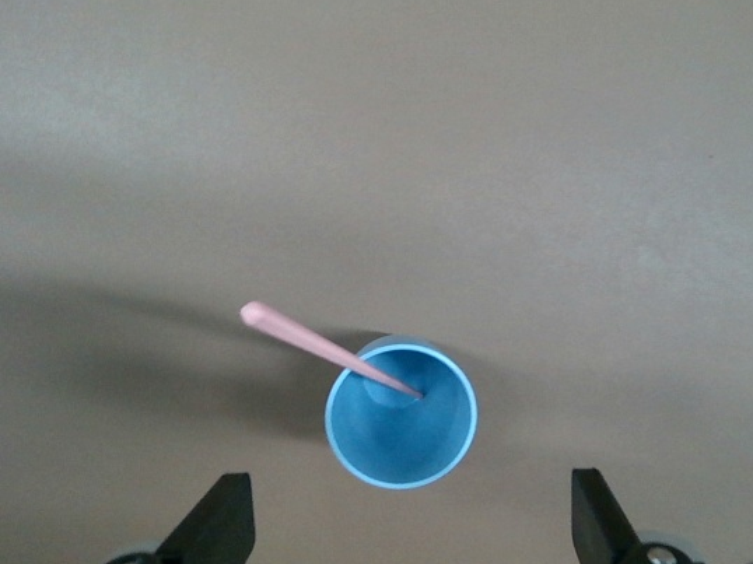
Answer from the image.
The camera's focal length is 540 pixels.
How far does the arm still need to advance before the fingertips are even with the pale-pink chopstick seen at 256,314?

The pale-pink chopstick seen at 256,314 is 2.5 centimetres ahead.

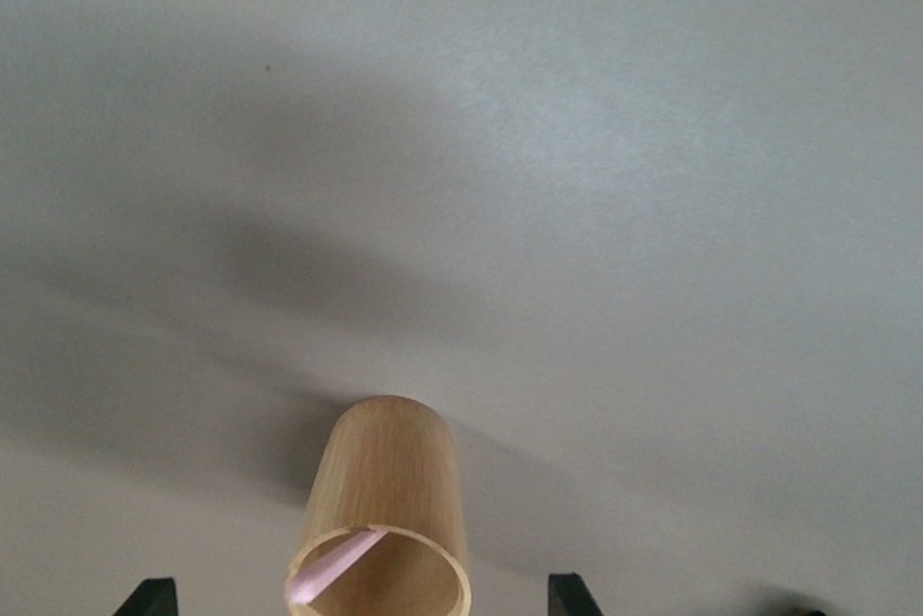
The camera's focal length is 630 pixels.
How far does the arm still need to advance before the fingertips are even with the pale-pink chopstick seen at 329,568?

The pale-pink chopstick seen at 329,568 is 11.8 centimetres ahead.

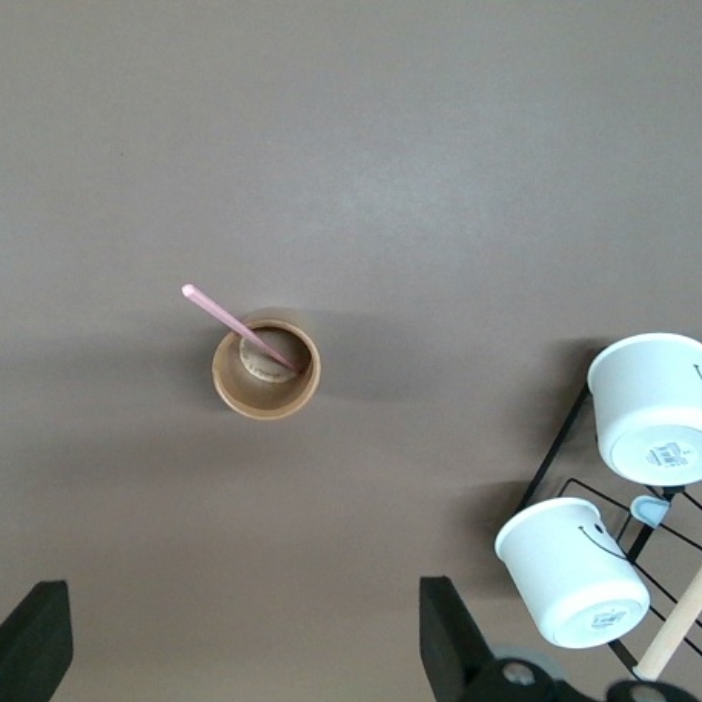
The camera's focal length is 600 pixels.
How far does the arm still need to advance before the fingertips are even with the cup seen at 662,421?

The cup seen at 662,421 is 25.0 centimetres ahead.

